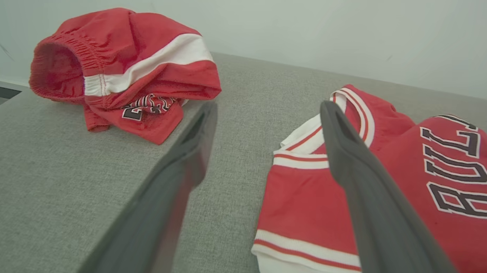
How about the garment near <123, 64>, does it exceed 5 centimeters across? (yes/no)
yes

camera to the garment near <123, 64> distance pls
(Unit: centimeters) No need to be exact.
25 centimeters

